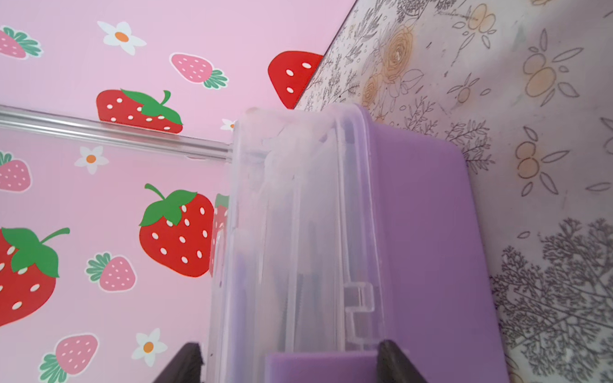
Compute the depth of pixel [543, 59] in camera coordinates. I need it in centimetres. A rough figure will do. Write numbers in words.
Fifteen centimetres
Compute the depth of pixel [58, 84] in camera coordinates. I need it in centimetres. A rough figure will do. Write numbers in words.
Fifty-four centimetres
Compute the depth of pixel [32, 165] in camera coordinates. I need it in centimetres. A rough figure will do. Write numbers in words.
Sixty centimetres
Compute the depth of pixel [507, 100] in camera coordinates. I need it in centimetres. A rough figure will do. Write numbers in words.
Sixteen centimetres
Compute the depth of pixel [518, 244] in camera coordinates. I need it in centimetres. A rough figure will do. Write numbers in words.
Fifteen centimetres
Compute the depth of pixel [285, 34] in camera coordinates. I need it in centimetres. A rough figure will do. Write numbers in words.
Forty-four centimetres
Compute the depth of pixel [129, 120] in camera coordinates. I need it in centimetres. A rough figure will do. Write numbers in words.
Sixty-five centimetres
